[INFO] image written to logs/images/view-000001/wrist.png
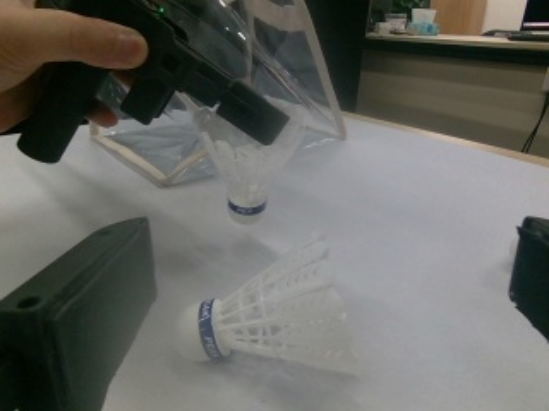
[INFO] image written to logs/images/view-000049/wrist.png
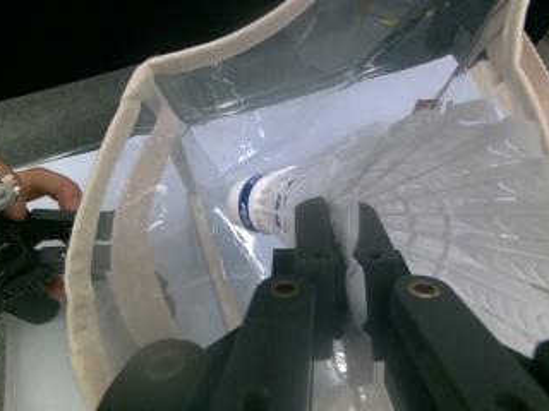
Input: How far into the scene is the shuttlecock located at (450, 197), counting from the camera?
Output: 6.2 in
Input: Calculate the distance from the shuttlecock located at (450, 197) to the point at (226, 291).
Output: 7.5 in
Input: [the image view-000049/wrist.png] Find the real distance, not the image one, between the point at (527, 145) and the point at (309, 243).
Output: 4.3 in
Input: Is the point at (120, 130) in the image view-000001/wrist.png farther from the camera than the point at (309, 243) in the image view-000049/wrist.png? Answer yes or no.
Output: yes
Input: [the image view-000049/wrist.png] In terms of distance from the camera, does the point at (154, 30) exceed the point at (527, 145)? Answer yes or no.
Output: yes
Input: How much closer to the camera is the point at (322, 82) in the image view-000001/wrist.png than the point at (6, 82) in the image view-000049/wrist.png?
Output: 32.2 in
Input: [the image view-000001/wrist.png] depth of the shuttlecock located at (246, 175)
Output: 9.0 in
